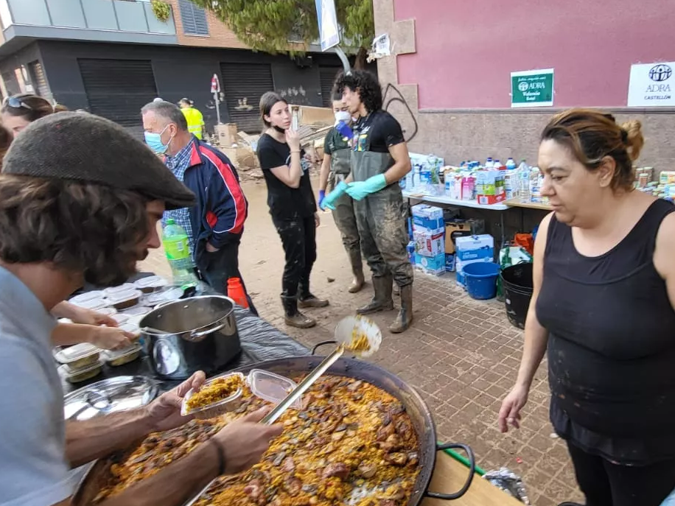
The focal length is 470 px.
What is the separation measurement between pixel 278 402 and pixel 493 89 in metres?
5.00

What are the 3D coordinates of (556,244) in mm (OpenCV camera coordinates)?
(799, -30, 1583)

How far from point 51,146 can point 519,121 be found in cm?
518

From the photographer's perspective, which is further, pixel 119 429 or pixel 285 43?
pixel 285 43

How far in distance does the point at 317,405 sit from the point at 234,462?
777 mm

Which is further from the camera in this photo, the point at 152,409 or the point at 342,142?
the point at 342,142

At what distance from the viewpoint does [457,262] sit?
5.34 metres

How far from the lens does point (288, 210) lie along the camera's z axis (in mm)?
4665

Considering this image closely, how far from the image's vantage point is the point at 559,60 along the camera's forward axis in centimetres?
466

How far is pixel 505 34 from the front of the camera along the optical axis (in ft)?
16.9

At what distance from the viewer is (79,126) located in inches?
42.6

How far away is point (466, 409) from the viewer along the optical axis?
3218 millimetres

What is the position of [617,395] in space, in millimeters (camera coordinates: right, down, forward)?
(895, 458, 1351)

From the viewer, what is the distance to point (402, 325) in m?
4.50

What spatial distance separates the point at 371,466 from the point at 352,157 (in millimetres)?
3428

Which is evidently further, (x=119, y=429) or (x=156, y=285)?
(x=156, y=285)

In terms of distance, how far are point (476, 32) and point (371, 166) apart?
256 cm

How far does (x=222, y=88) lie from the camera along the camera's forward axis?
71.1 feet

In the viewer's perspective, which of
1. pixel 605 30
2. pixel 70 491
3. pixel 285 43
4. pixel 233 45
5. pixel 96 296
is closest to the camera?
pixel 70 491

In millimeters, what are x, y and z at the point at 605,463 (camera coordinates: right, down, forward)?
(942, 741, 1484)

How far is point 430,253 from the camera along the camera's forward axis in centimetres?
587

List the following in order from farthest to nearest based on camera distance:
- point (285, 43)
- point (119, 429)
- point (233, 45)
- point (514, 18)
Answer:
1. point (233, 45)
2. point (285, 43)
3. point (514, 18)
4. point (119, 429)

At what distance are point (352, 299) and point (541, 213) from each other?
7.98ft
